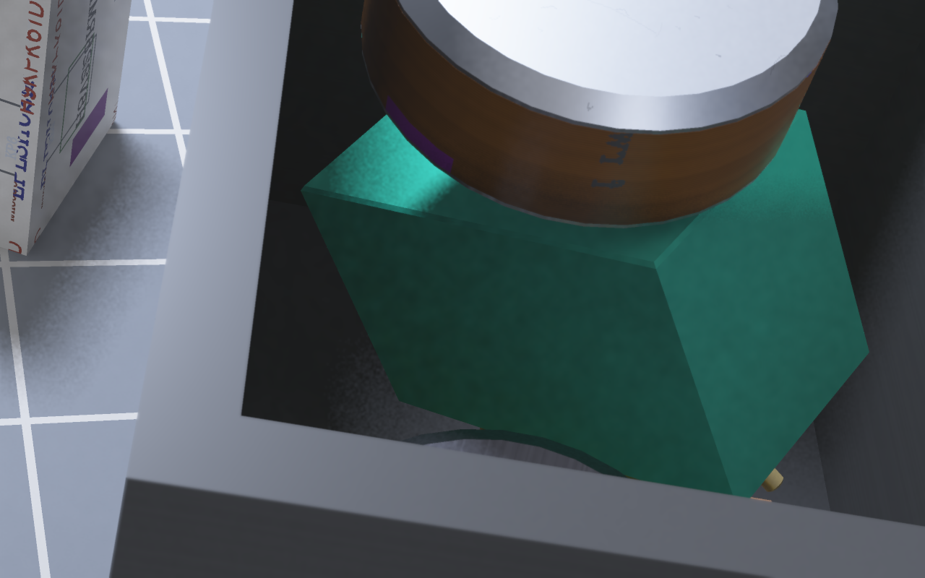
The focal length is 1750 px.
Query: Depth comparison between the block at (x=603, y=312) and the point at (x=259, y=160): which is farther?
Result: the block at (x=603, y=312)
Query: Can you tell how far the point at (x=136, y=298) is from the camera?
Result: 0.487 meters
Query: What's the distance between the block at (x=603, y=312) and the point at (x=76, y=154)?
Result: 0.220 meters
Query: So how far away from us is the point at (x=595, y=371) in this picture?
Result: 0.354 meters
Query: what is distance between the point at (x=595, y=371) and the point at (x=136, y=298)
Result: 0.178 meters
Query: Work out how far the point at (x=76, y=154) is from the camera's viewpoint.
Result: 0.504 meters
